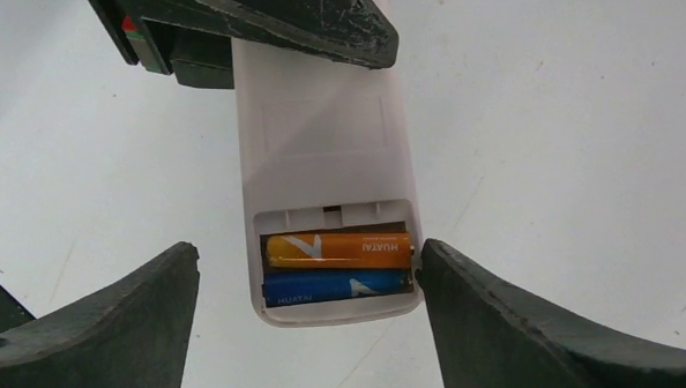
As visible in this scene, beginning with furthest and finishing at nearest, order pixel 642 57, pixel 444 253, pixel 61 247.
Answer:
pixel 642 57
pixel 61 247
pixel 444 253

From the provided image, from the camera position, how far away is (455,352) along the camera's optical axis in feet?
0.380

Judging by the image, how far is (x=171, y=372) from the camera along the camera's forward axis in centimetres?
11.7

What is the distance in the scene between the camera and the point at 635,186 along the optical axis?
1.475 ft

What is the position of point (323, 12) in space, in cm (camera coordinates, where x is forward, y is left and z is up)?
(15.0, 0.6, 5.5)

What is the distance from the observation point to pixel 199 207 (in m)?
0.435

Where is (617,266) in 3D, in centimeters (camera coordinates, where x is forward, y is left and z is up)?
(44.4, -23.7, -6.3)

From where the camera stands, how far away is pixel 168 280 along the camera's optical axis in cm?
11.3

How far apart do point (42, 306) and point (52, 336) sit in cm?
42.3

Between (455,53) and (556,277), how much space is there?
0.707 ft

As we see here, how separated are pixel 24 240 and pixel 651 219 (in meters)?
0.556

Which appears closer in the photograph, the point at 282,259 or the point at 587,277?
the point at 282,259

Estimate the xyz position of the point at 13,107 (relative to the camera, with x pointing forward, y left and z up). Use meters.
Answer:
(0.435, 0.304, 0.079)

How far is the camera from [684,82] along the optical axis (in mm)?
458

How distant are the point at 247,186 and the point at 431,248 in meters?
0.057

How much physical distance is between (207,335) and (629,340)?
39.8cm

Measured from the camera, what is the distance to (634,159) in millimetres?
451

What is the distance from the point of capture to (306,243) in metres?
0.146

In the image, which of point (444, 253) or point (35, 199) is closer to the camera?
point (444, 253)

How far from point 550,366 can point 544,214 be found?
0.402 metres

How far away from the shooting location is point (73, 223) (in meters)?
0.430

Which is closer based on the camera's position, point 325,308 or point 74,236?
point 325,308

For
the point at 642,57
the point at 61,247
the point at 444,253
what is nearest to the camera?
the point at 444,253
